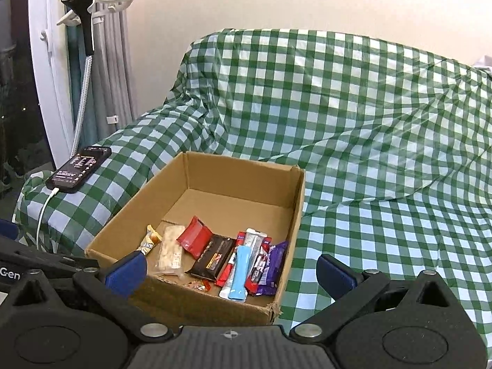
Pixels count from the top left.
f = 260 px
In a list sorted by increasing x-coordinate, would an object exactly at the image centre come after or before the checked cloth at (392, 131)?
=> Before.
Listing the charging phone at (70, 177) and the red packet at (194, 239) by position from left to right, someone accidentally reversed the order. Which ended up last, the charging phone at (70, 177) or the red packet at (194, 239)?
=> The charging phone.
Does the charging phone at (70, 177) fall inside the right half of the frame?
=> No.
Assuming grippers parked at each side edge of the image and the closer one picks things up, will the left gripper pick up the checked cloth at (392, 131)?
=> No.
